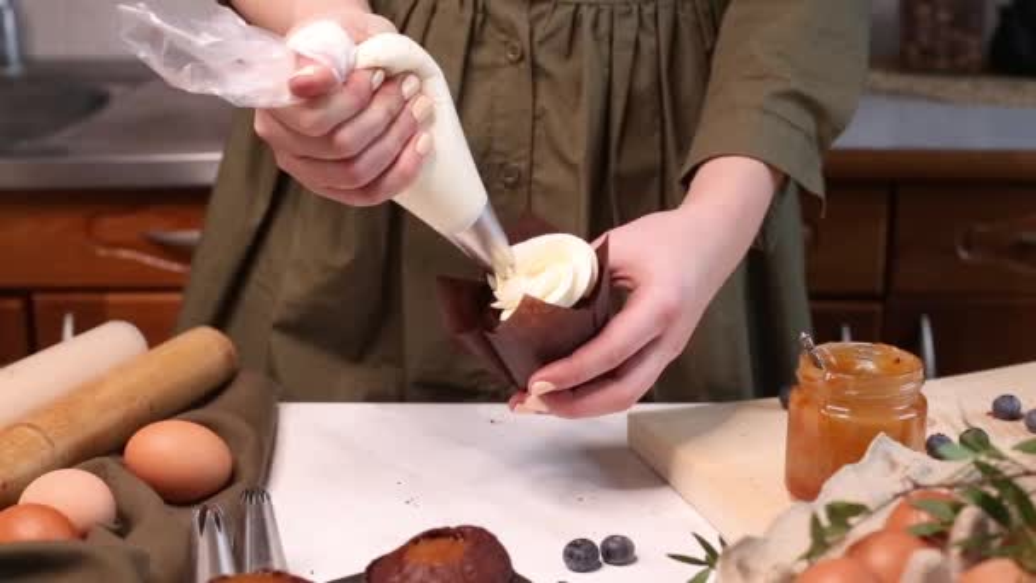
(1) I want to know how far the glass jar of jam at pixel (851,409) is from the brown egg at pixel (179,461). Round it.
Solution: about 36 centimetres
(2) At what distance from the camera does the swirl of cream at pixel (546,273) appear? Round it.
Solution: about 117 centimetres
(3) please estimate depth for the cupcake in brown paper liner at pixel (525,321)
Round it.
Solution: about 114 centimetres
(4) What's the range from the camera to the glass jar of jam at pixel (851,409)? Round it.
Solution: about 114 centimetres
